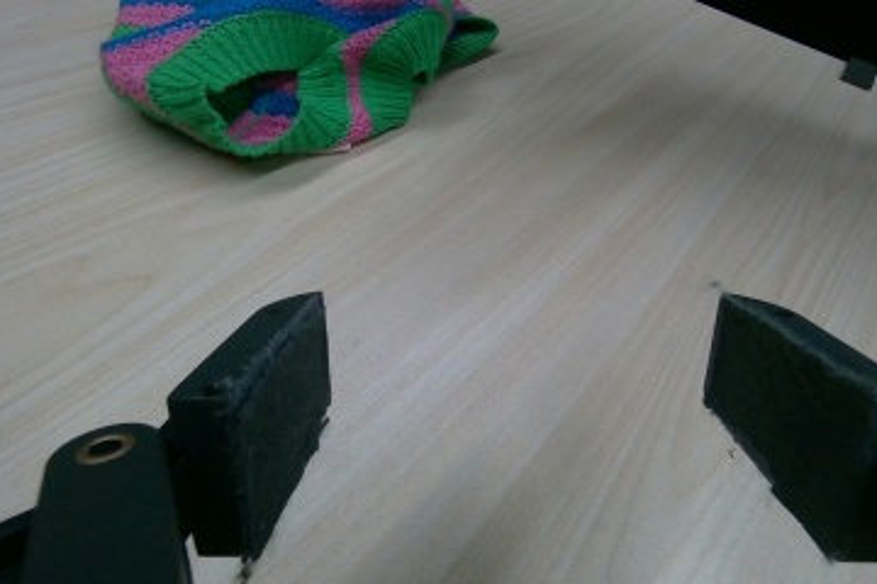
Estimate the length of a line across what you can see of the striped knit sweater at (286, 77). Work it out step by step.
Actual size ~ 13.6 cm
Endpoints: (105, 77), (429, 77)
Size in pixels = 429 - 105 = 324 px
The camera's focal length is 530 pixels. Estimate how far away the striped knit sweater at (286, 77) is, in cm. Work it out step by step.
Depth = focal length * actual size / size in pixels = 530 * 13.6 / 324 = 22.2 cm
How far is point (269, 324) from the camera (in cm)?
7.9
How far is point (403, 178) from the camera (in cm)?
22.4
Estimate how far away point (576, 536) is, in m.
0.139
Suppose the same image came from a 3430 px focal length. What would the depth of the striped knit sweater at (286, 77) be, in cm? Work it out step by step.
Depth = focal length * actual size / size in pixels = 3430 * 13.6 / 324 = 144.0 cm
